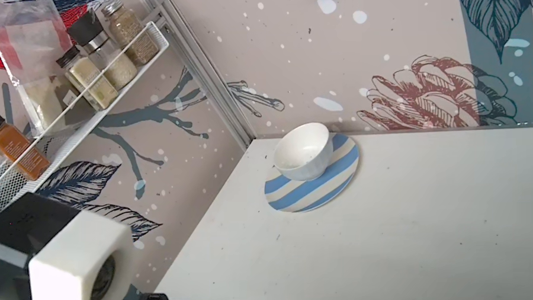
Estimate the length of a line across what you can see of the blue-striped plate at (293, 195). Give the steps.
Real size ≈ 19.3 cm
Edges: (268, 200), (359, 154)
Size in pixels = sqrt((359 - 268)^2 + (200 - 154)^2) = 102 px
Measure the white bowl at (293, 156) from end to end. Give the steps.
Real size ≈ 11.3 cm
Edges: (303, 124), (303, 180)
Size in pixels = 180 - 124 = 56 px
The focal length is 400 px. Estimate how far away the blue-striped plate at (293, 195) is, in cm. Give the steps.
Depth = focal length * real size / size in pixels = 400 * 19.3 / 102 = 75.7 cm
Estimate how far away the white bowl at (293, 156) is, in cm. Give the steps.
Depth = focal length * real size / size in pixels = 400 * 11.3 / 56 = 80.7 cm
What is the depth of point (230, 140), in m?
1.05
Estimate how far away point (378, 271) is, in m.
0.58
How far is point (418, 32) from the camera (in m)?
0.64
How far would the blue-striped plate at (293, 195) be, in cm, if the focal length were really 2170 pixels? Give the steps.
Depth = focal length * real size / size in pixels = 2170 * 19.3 / 102 = 410.6 cm
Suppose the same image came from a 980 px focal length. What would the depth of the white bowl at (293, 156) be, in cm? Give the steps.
Depth = focal length * real size / size in pixels = 980 * 11.3 / 56 = 197.8 cm
